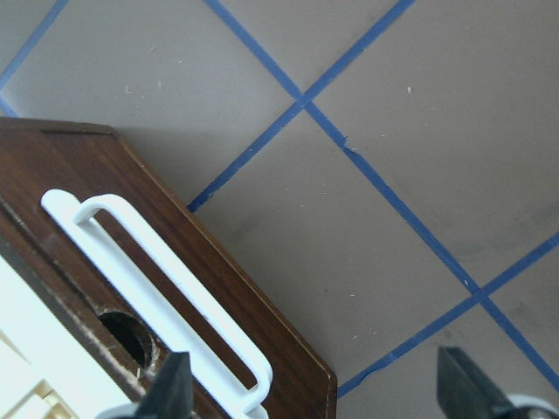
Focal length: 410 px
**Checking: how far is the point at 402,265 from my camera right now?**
38.3 centimetres, roughly.

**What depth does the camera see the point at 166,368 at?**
Its depth is about 13.1 centimetres.

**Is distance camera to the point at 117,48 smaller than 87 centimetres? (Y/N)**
Y

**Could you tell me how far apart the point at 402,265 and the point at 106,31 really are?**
About 36.6 centimetres apart.

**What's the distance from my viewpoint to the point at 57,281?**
Depth: 21.7 centimetres.

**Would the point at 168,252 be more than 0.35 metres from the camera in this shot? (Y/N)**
N

